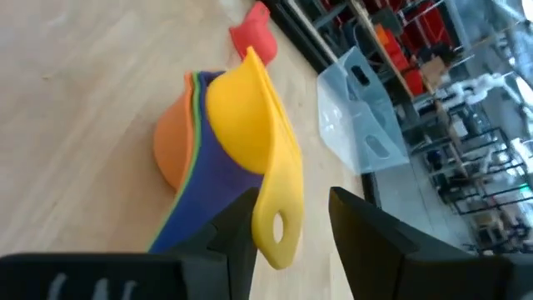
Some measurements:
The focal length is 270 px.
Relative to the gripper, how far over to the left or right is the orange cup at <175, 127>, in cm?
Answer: left: 6.3 cm
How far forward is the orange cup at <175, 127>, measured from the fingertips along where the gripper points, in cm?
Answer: 5.2 cm
